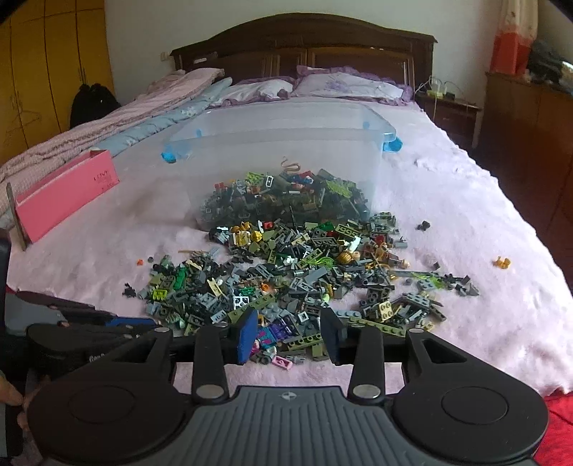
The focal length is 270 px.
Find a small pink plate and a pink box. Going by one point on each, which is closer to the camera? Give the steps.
Small pink plate: pixel (282, 362), depth ≈ 20.9 cm
Pink box: pixel (64, 197), depth ≈ 43.7 cm
Comparison: 20.9 < 43.7
Answer: small pink plate
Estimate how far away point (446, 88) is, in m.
1.364
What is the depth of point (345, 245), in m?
0.308
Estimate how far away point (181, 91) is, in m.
1.307
